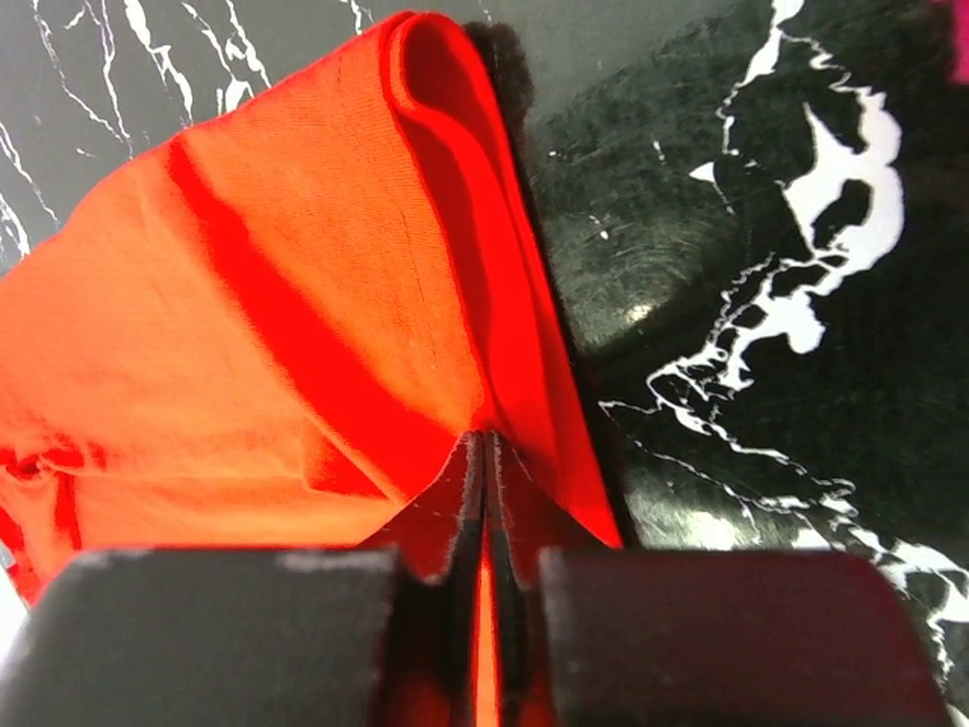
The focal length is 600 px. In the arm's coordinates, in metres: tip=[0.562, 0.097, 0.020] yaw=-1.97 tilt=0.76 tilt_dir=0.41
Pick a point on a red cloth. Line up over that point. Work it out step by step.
Red cloth: pixel (261, 333)
Where the gripper would land: (496, 438)
Error right in the picture ≈ -0.074 m
Error up in the picture ≈ 0.020 m
Picture right, in the arm's axes = (cos(yaw), sin(yaw)) = (cos(-1.97), sin(-1.97)) = (-0.389, -0.921)
Picture up, in the arm's axes = (-sin(yaw), cos(yaw)) = (0.921, -0.389)
Move = error right × picture right + error up × picture up = -0.074 × (-0.389, -0.921) + 0.020 × (0.921, -0.389) = (0.047, 0.060) m
New position = tip + move = (0.562, 0.097) + (0.047, 0.060) = (0.609, 0.157) m
Length of the move = √(0.047² + 0.060²) = 0.076 m
Lined up already (within 0.02 m)? 0.076 ≥ 0.02, so no
